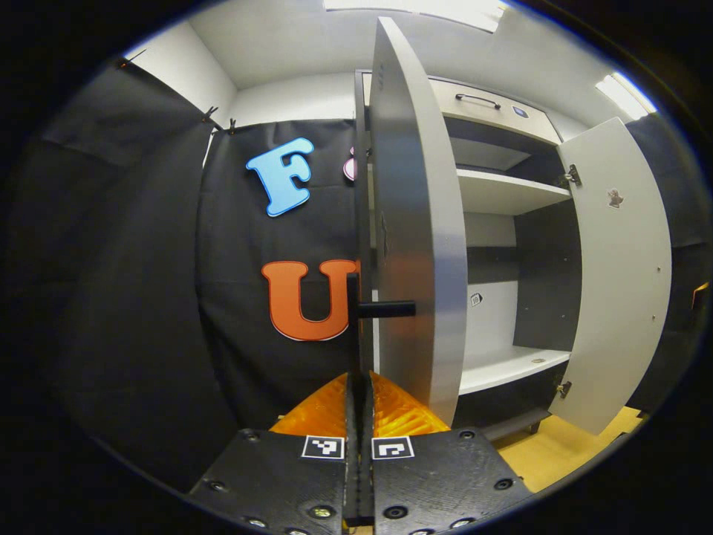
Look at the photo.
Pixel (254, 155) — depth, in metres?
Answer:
Around 0.740 m
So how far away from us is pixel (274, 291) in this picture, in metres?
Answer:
Around 0.710 m
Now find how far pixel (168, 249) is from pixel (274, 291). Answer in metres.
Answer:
Around 0.388 m
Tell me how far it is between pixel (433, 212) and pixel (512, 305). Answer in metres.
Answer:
Around 0.665 m
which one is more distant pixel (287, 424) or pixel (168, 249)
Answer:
Pixel (168, 249)
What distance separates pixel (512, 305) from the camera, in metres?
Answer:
Around 0.582 m
